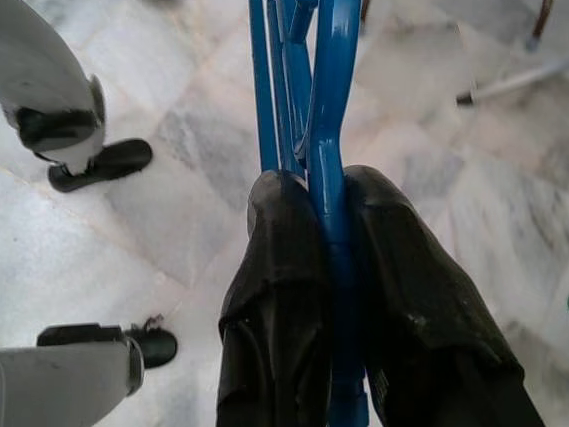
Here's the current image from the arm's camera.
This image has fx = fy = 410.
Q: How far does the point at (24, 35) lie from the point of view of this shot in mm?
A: 297 millimetres
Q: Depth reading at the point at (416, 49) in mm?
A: 961 millimetres
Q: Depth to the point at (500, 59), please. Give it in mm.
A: 991 millimetres
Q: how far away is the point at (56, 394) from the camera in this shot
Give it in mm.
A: 287 millimetres
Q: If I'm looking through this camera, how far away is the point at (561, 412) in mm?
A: 850 millimetres
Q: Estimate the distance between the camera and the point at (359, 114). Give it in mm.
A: 905 millimetres
